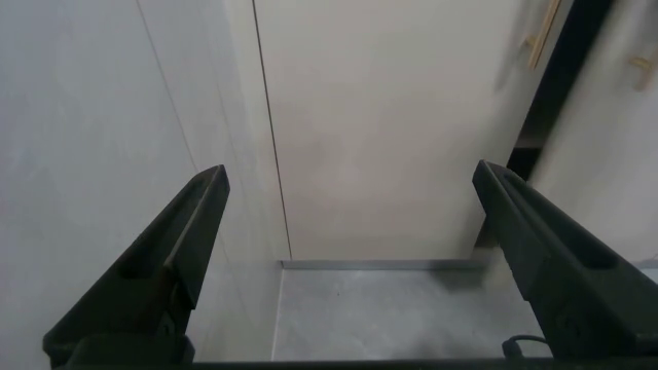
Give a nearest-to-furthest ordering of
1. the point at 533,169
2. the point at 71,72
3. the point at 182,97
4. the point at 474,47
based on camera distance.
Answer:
the point at 71,72, the point at 182,97, the point at 474,47, the point at 533,169

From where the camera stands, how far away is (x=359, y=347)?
2.245ft

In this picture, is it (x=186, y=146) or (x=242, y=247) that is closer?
(x=186, y=146)

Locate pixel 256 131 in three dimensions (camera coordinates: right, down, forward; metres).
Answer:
(-0.106, -0.088, 0.506)

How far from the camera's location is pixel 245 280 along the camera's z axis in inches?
18.40

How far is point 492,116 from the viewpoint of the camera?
497mm

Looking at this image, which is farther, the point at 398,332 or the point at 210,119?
the point at 398,332

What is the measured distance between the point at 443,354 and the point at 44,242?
2.409 ft

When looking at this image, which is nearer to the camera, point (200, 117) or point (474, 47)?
point (200, 117)

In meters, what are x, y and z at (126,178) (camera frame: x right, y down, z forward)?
(-0.122, -0.007, 0.203)

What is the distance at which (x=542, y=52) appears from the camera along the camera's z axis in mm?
430

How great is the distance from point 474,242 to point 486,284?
0.157 meters

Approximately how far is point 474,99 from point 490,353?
534mm

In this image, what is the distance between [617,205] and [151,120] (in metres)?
0.770

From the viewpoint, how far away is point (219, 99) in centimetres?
35.8

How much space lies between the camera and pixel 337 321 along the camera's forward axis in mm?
720

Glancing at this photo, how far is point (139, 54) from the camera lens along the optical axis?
0.211 m

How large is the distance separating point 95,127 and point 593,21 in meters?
0.546

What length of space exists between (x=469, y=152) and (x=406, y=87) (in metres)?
0.164

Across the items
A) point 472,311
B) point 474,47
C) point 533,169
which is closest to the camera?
point 474,47

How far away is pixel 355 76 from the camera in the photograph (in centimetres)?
45.3

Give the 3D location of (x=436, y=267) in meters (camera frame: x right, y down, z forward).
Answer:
(0.265, 0.189, 0.801)

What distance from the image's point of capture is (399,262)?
0.783m
